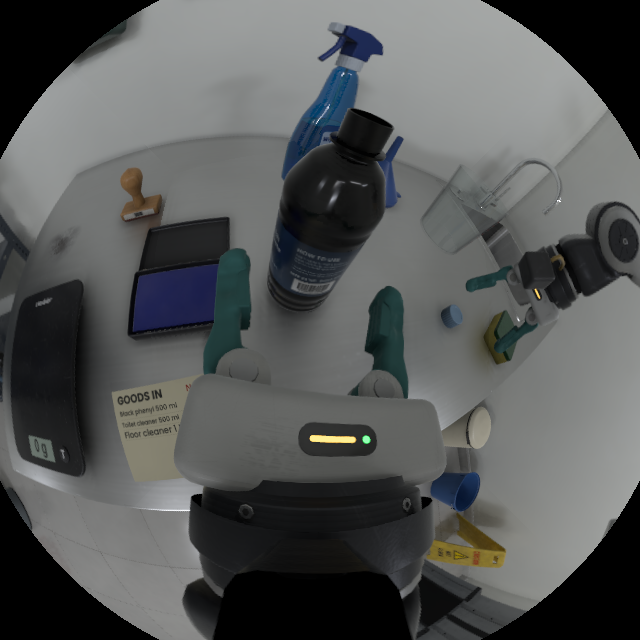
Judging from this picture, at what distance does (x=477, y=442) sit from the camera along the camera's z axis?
0.823 meters

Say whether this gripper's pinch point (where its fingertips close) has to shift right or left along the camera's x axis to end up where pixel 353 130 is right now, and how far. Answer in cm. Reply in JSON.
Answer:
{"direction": "right", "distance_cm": 1.9}

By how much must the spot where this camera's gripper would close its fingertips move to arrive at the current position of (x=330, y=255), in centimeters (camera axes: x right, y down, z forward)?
(0.9, -1.8, 0.8)

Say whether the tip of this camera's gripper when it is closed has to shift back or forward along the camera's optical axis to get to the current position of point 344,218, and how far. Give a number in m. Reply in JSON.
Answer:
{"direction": "back", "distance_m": 0.019}

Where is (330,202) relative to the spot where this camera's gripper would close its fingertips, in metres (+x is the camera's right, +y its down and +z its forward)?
(0.008, -0.036, -0.025)

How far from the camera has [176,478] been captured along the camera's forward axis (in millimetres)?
125

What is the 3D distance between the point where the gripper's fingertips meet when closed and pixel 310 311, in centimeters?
10.4

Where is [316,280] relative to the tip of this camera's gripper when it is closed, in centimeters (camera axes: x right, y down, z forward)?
(0.0, -0.7, 3.5)

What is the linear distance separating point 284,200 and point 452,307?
26.8 centimetres

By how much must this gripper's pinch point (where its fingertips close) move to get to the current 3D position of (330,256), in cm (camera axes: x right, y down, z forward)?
(1.0, -1.7, 0.9)

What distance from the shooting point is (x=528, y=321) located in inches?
6.36

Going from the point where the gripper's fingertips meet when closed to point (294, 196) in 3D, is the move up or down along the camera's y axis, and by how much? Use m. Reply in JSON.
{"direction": "up", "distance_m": 0.043}

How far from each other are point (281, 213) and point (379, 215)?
0.193ft

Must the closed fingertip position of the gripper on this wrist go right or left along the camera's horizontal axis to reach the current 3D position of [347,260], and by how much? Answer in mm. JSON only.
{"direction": "right", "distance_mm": 22}

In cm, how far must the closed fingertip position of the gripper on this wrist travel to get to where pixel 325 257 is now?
2.1

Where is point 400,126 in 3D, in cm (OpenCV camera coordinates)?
(20.7, -49.8, 36.8)

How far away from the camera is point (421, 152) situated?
0.451 meters

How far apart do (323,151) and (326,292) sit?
115mm

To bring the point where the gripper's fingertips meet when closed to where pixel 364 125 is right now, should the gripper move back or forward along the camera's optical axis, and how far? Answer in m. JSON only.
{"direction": "back", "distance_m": 0.053}

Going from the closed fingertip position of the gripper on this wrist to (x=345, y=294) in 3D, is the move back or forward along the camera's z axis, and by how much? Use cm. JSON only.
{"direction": "forward", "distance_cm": 12.3}
